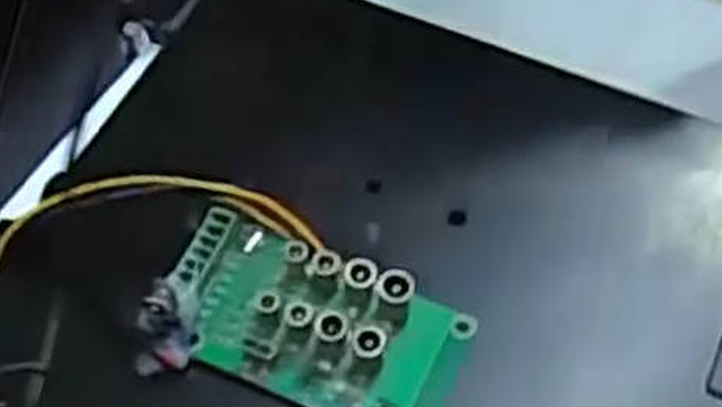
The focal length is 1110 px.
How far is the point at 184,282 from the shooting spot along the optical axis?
0.289m

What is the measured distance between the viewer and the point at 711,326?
37.4 centimetres

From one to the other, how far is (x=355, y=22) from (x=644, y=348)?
148mm

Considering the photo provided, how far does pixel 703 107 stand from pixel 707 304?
0.327ft

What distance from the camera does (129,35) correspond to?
0.416 m

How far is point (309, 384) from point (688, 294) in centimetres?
14.9

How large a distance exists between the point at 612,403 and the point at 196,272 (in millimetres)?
169

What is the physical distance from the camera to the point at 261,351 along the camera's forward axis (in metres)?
0.284

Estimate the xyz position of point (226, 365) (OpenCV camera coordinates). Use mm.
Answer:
(-34, 41, 288)

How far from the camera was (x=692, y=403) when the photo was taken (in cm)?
38.3

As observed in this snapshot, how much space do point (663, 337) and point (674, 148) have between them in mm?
72

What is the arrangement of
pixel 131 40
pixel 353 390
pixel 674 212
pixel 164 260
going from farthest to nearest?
pixel 131 40, pixel 674 212, pixel 164 260, pixel 353 390

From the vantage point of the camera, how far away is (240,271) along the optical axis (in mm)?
301

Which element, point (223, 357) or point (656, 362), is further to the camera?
point (656, 362)

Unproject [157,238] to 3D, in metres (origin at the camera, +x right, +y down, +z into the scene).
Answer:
(-0.056, 0.010, 0.314)

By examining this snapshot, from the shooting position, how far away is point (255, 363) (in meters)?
0.285

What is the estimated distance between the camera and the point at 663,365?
379 millimetres

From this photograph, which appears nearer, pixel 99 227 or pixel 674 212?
pixel 99 227

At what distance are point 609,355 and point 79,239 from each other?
0.592 ft

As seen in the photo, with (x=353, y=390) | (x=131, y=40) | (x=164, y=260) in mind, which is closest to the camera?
(x=353, y=390)

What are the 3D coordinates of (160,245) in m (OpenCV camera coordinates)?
(-0.056, 0.012, 0.316)

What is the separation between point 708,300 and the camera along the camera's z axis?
369mm

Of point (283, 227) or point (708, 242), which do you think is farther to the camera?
point (708, 242)
